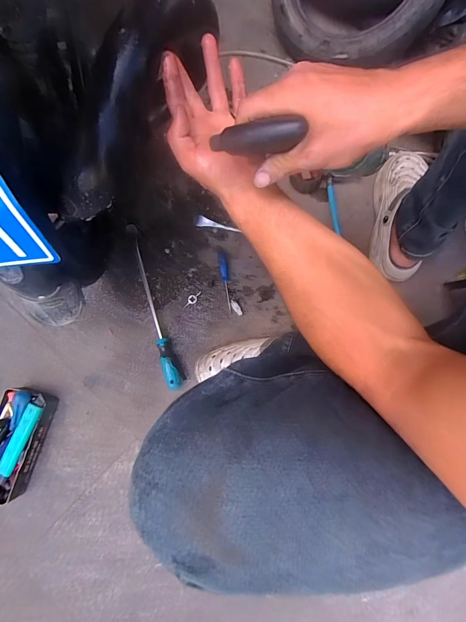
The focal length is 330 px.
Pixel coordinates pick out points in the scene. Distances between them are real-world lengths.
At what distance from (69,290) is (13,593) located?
1.847 feet

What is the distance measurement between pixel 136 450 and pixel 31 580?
0.28 m

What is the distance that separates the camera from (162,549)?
7.60 inches

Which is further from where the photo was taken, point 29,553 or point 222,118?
point 29,553

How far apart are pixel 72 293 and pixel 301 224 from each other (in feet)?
1.15

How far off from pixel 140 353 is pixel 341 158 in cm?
53.3

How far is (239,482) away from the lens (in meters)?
0.18

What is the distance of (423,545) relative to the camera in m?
0.22

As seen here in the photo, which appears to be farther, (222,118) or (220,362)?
(220,362)

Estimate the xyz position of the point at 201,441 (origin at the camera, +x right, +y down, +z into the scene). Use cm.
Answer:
(-1.9, 7.8, 19.6)

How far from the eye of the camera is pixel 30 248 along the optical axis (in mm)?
281

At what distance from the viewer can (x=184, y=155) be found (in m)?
0.35

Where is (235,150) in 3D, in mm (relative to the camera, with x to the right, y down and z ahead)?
(2, -144, 293)

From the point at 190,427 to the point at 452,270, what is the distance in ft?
2.50

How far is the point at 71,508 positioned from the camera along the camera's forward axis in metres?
0.61

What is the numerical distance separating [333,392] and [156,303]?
50.3 cm

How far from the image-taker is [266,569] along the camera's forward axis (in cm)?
18.3

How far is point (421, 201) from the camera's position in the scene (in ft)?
1.93

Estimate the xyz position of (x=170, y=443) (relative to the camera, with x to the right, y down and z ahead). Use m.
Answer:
(-0.039, 0.083, 0.203)

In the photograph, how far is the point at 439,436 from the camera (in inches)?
8.14

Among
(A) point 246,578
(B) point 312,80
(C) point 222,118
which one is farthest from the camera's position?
(C) point 222,118

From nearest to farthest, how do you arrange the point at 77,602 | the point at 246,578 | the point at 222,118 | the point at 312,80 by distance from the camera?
the point at 246,578, the point at 312,80, the point at 222,118, the point at 77,602

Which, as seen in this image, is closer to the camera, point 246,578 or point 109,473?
point 246,578
